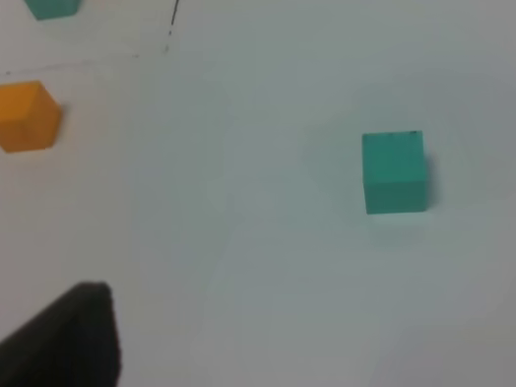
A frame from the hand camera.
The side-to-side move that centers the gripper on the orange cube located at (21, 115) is 20.3 centimeters left.
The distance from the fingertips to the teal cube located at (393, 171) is 26.9 centimeters.
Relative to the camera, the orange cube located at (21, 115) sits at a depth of 45.9 centimeters.
